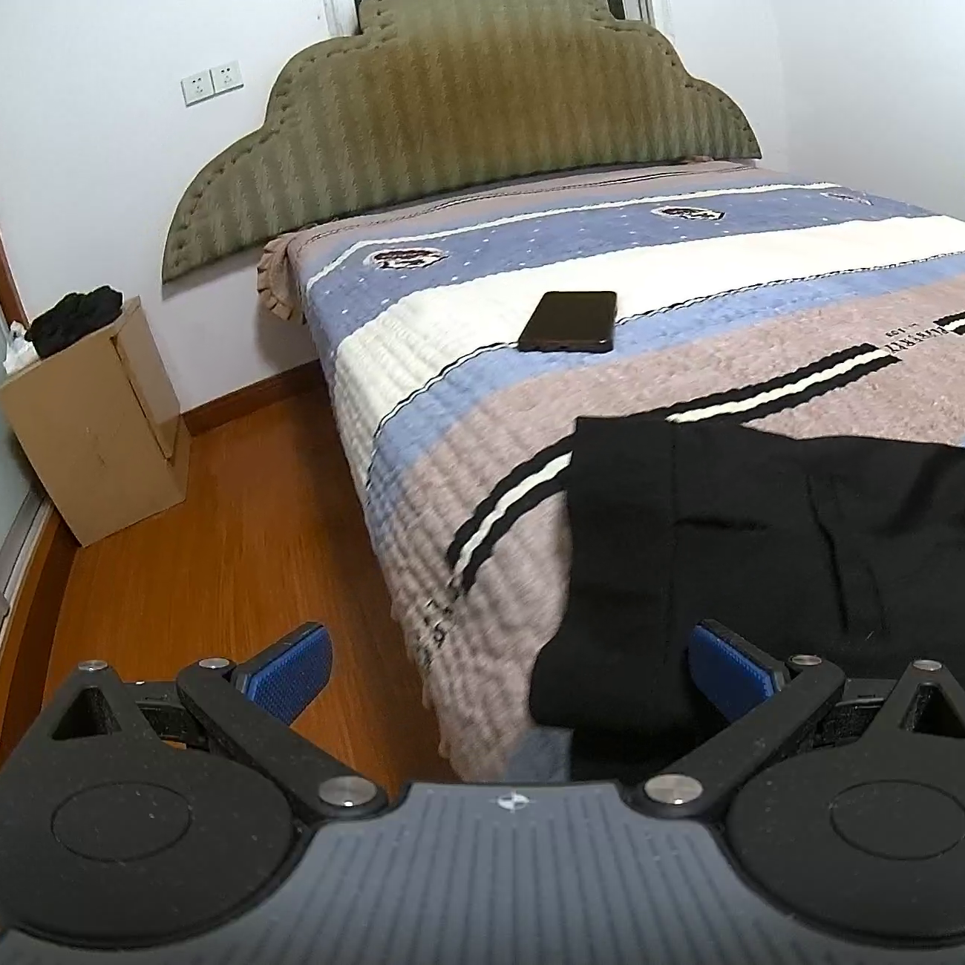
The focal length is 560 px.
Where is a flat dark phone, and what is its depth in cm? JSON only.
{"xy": [567, 320], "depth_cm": 47.7}
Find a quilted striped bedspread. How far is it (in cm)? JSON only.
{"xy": [591, 370], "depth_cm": 38.4}
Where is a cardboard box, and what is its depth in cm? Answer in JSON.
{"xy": [95, 423], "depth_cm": 105.1}
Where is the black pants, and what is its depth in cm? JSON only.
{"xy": [776, 519], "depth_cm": 19.7}
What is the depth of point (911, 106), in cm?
126.9
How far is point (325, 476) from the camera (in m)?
1.275
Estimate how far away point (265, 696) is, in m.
0.098
